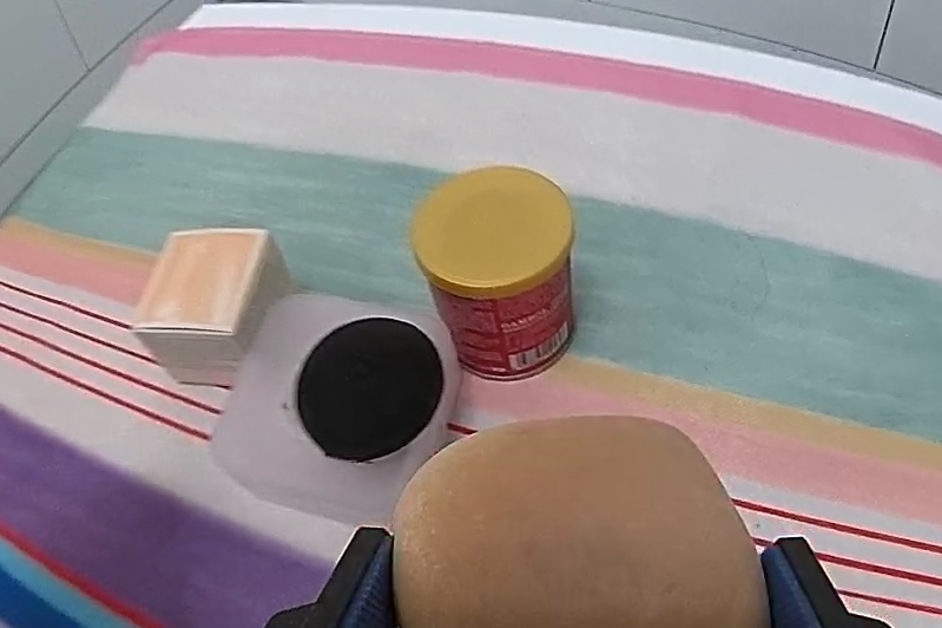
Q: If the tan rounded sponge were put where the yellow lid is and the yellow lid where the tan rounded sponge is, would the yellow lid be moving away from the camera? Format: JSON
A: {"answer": "no"}
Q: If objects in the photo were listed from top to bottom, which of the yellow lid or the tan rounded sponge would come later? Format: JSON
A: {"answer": "the tan rounded sponge"}
